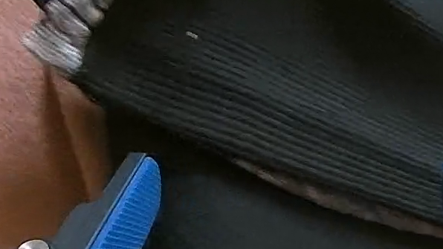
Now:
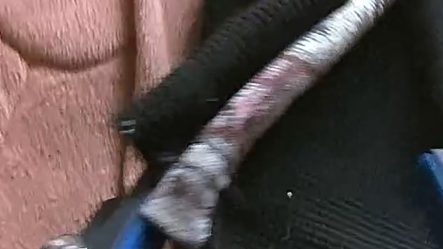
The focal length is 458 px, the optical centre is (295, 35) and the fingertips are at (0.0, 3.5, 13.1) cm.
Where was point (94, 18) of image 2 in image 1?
out of view
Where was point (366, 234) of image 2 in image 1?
[282, 82]
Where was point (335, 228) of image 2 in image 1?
[247, 73]
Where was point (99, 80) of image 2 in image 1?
out of view
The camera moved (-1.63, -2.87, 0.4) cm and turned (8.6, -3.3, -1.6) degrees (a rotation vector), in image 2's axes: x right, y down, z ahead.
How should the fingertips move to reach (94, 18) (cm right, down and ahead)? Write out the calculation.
In image 1: out of view, so can't triangulate
Depth by eye ≈ 13.8 cm
Right of the camera ≈ -6.5 cm
Down from the camera ≈ -0.5 cm
From the fingertips = (right, down, depth) - fingertips = (-6.5, -0.5, 13.8) - (0.0, 3.5, 13.1) = (-6.5, -4.0, 0.7) cm
Between the fingers? no
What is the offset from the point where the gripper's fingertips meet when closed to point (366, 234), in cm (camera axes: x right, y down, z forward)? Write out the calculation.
In image 1: (282, 82)
Lens distortion: too large to triangulate
Depth by eye ≈ 11.3 cm
Right of the camera ≈ 1.9 cm
Down from the camera ≈ 5.3 cm
From the fingertips = (right, down, depth) - fingertips = (1.9, 5.3, 11.3) - (0.0, 3.5, 13.1) = (1.9, 1.8, -1.8) cm
Between the fingers? maybe
